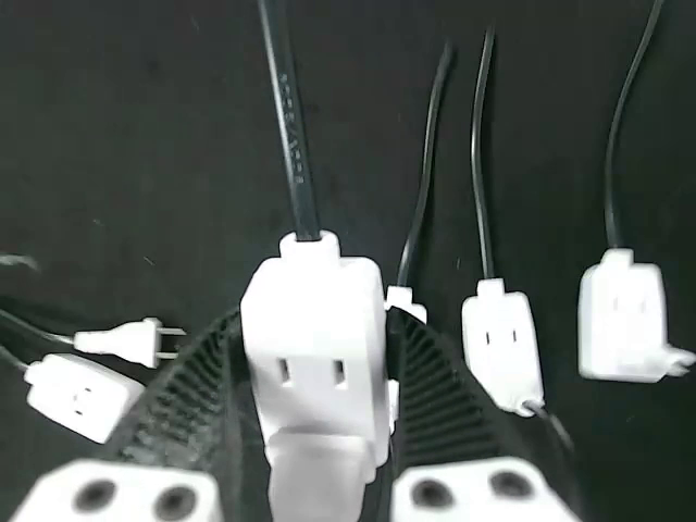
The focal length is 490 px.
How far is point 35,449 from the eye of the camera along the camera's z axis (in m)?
0.261

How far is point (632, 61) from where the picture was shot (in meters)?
0.237

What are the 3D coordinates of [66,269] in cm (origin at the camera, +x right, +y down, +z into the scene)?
(-14.9, 0.8, 26.9)

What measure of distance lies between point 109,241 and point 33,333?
6.4 centimetres

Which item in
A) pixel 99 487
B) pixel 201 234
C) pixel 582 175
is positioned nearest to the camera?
pixel 99 487

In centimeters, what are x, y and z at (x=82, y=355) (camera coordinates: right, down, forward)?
(-13.7, 5.3, 26.1)

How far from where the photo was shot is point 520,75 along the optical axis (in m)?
0.244

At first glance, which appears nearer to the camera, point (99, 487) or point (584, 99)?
point (99, 487)

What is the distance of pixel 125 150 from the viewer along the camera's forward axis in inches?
10.70

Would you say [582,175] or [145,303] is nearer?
[582,175]

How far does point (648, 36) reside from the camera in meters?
0.237

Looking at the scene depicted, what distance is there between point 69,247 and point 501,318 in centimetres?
22.8

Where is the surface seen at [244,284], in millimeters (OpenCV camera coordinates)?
(-50, 16, 254)

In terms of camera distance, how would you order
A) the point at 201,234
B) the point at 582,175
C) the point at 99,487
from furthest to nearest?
the point at 201,234
the point at 582,175
the point at 99,487

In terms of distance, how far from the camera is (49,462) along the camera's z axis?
10.20 inches

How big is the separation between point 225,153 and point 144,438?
0.651ft

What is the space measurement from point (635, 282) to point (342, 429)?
0.560ft

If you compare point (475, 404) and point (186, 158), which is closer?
point (475, 404)

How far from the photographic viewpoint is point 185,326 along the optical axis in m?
0.257

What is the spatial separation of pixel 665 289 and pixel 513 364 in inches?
3.13

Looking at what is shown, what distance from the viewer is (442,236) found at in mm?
242

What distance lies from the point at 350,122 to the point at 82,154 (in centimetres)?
15.1

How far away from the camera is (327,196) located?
252 mm
